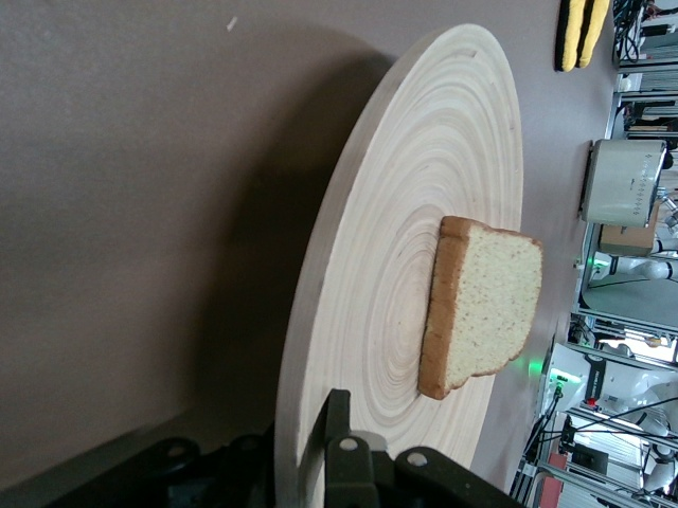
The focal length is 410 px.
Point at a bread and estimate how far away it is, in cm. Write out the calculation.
Location: (485, 286)
Opposite edges: (472, 375), (494, 229)
Size in the image = √((494 − 472)² + (375 − 229)²) = 148 px
Actual size ≈ 10.3 cm
Distance = focal length × actual size / size in the image = 410 × 10.3 / 148 = 28.5 cm
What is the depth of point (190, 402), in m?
0.14
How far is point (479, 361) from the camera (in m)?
0.29
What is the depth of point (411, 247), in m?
0.23
